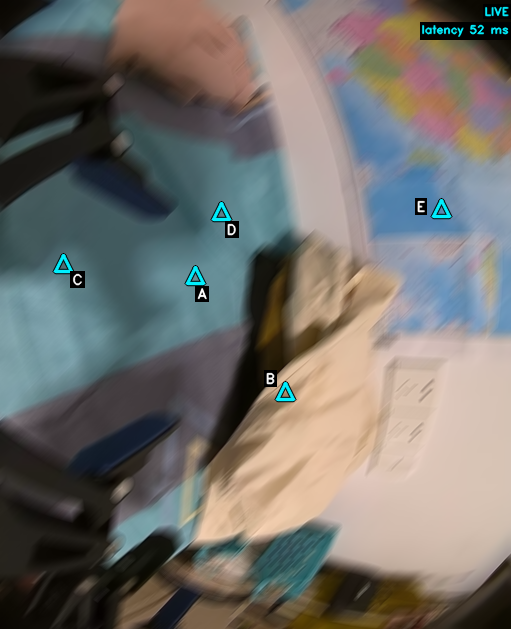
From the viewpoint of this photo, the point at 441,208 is 22.9 centimeters away.
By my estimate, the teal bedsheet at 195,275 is 26.7 centimeters from the camera.
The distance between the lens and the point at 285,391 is 24.6 centimeters.
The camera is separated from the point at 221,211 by 29.9 centimeters.
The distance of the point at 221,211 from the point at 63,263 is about 20.8 centimeters.
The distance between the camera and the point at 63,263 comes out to 15.5 centimeters.
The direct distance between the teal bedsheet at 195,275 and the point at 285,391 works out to 15.9 centimeters.
